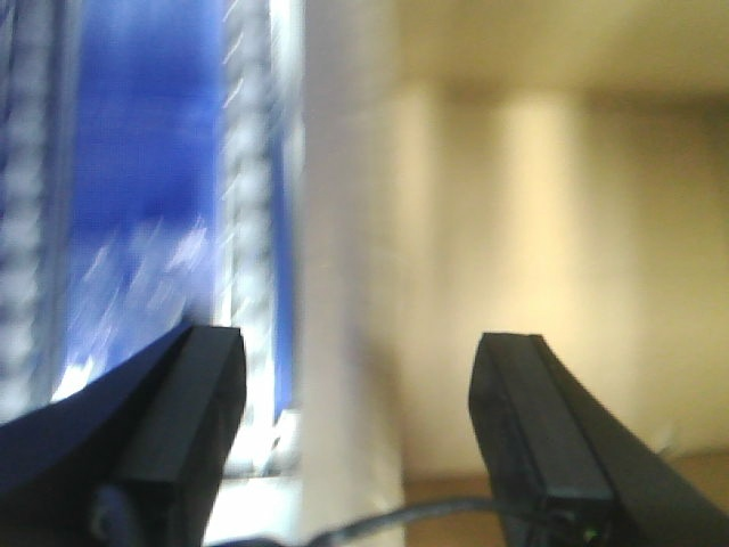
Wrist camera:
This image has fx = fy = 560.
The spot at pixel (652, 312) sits 38.0 cm from the camera.
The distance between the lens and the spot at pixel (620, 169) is 40.3 cm.
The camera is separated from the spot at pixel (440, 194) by 38.0 cm.
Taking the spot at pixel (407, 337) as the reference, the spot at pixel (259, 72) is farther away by 7.7 cm.
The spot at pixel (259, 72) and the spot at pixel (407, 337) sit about 23.2 cm from each other.
